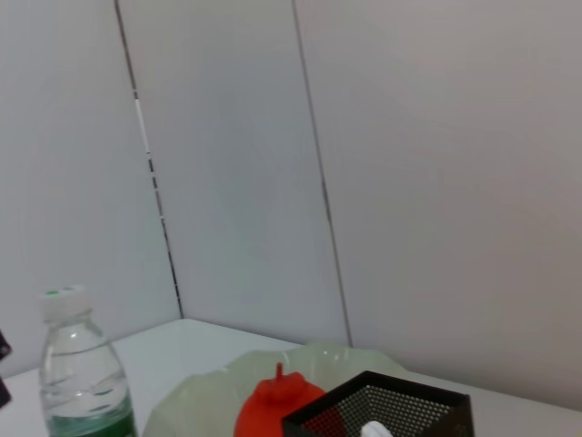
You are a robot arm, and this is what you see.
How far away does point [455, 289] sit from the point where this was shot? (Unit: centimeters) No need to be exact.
55 cm.

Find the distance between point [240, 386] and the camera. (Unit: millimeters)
538 mm.

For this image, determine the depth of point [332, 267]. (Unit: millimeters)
683 mm.

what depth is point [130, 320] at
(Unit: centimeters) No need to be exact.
93 cm.

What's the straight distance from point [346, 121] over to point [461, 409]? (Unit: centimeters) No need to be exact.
39 cm.

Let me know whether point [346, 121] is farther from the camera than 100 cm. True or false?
False.

